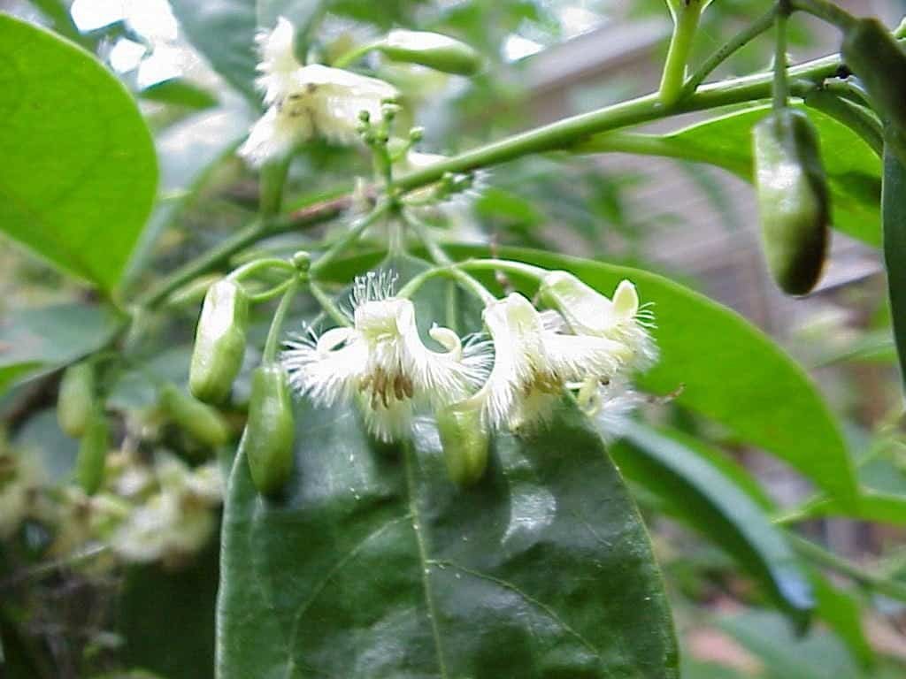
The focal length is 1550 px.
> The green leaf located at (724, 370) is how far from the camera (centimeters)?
~17.4 cm
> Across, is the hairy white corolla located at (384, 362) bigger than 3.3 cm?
No
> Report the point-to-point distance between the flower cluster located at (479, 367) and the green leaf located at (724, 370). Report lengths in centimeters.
~4.9 cm
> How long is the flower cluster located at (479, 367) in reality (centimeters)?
~3.1 cm
